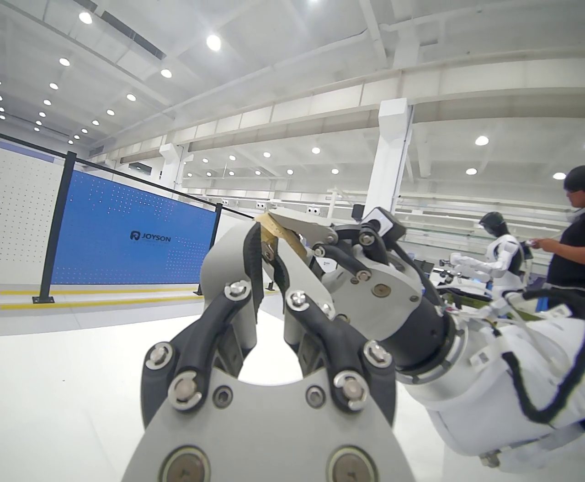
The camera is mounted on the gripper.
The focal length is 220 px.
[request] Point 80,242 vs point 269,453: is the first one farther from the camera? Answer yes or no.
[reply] Yes.
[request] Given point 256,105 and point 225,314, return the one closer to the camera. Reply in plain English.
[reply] Point 225,314 is the nearer one.
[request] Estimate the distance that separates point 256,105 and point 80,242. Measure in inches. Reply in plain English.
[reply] I'd say 188.3 in.
